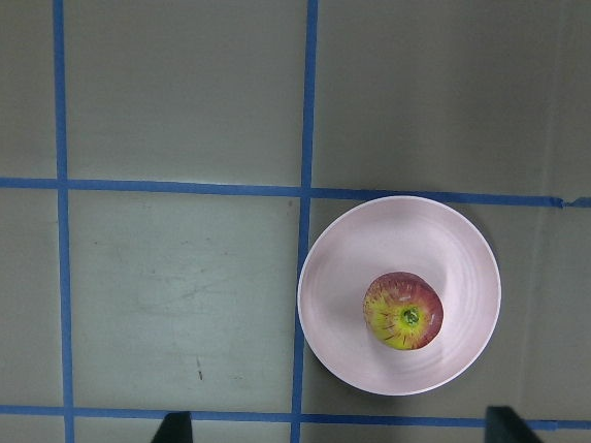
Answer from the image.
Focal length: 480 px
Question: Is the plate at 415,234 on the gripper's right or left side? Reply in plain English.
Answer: To bring the tool in line with the plate at 415,234, nudge it right.

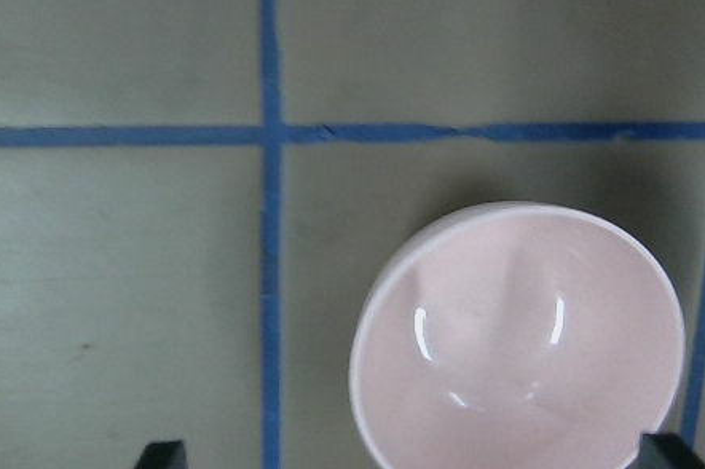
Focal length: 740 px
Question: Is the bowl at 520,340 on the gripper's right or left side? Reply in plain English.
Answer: To bring the tool in line with the bowl at 520,340, nudge it right.

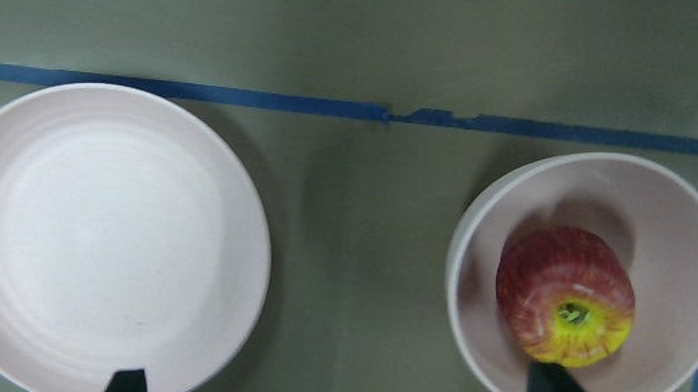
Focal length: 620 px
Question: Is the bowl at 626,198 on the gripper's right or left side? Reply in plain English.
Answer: To bring the tool in line with the bowl at 626,198, nudge it right.

